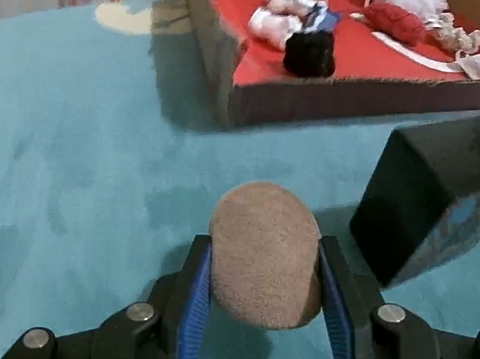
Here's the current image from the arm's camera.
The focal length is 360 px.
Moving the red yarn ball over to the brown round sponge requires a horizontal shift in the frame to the left.
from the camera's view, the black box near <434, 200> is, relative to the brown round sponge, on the right.
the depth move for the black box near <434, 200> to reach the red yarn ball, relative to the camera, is farther
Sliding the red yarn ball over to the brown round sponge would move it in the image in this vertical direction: down.
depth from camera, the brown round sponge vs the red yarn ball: closer
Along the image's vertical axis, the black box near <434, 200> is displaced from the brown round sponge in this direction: up.
